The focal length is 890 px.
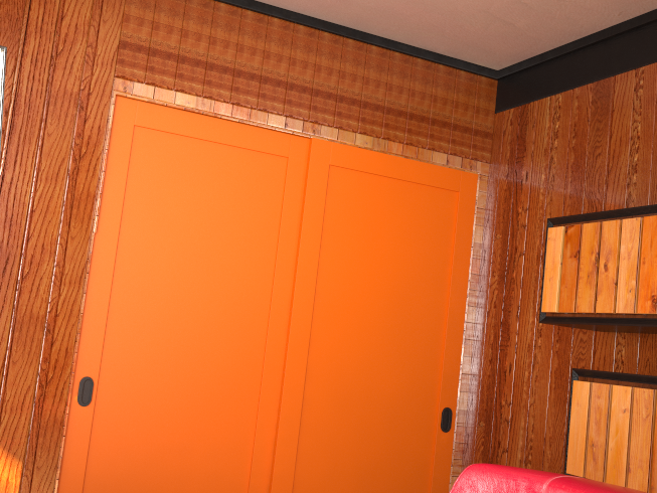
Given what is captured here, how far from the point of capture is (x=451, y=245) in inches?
162

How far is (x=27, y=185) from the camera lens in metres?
3.31

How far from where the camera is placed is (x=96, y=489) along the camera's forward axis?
3404 mm

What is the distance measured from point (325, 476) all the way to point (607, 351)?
4.22 feet

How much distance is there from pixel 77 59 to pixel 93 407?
132 cm

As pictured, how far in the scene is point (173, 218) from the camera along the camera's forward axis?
11.8 ft

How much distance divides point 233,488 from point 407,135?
5.59 feet

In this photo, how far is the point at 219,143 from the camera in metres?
3.69

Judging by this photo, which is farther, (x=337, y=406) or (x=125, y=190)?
(x=337, y=406)

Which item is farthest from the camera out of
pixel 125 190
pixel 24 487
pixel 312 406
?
pixel 312 406

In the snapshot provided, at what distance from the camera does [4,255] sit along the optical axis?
326 centimetres

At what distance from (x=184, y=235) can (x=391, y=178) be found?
987 millimetres

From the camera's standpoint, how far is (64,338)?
3.33 meters

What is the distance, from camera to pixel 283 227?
3.78m

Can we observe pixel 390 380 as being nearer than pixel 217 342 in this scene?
No

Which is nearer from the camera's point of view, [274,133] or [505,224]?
[274,133]

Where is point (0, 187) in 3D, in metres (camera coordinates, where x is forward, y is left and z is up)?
(3.27, 1.19, 0.21)

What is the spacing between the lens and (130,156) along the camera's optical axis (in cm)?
353

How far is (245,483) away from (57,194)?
1378mm

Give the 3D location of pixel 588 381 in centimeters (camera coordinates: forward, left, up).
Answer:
(299, -87, -46)

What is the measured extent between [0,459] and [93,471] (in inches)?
13.8

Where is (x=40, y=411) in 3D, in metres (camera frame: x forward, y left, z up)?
(3.28, 1.05, -0.60)

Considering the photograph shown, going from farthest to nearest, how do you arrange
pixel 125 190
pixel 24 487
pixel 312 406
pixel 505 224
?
pixel 505 224 → pixel 312 406 → pixel 125 190 → pixel 24 487
